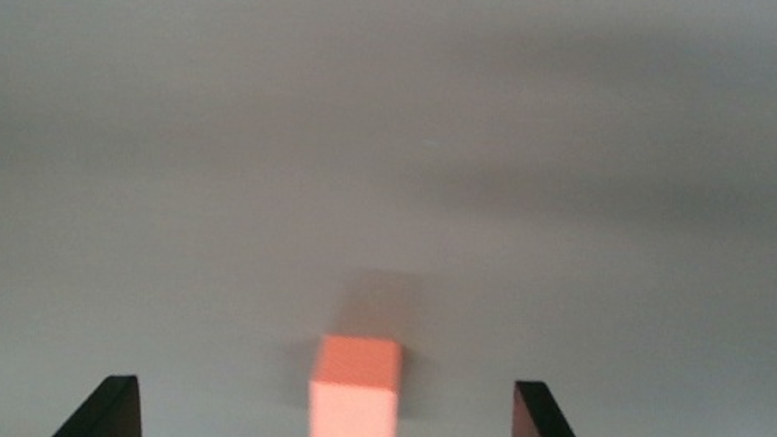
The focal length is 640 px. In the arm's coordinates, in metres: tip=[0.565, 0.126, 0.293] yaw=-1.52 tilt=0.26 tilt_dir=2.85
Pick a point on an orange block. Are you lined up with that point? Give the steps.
Orange block: pixel (354, 387)
Going straight down, the gripper lands at: (391, 96)
Gap right in the image ≈ -0.026 m
Gap up in the image ≈ -0.213 m
Image right, in the arm's axes = (cos(yaw), sin(yaw)) = (cos(-1.52), sin(-1.52)) = (0.051, -0.999)
Image up, in the arm's axes = (-sin(yaw), cos(yaw)) = (0.999, 0.051)
Move = gap right × image right + gap up × image up = -0.026 × (0.051, -0.999) + (-0.213) × (0.999, 0.051) = (-0.214, 0.015) m
New position = tip + move = (0.565, 0.126) + (-0.214, 0.015) = (0.351, 0.141) m
Length of the move = √((-0.214)² + 0.015²) = 0.215 m
Lined up (within 0.02 m)? 0.215 ≥ 0.02, so no
